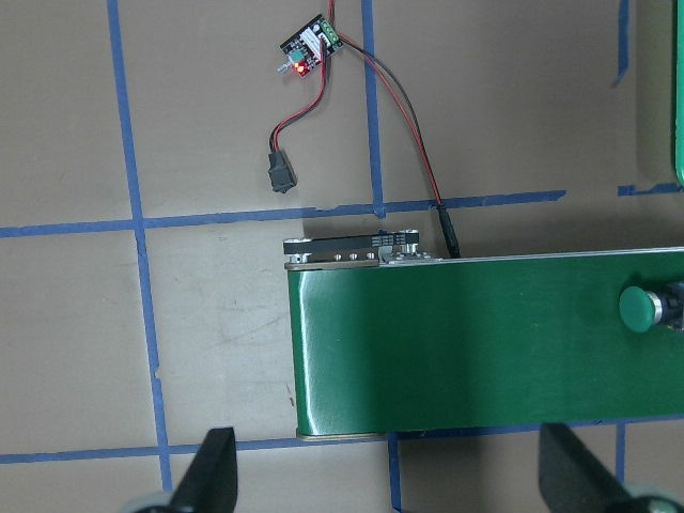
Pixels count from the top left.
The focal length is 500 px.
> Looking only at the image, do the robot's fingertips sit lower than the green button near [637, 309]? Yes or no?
yes
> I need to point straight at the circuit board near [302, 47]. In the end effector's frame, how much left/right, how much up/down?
left 0.055 metres and up 0.220 metres
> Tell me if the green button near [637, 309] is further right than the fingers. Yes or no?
yes
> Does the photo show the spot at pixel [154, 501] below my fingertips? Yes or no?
yes
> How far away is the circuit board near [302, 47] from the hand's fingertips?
0.403 metres
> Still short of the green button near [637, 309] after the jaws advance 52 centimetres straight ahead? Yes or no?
no
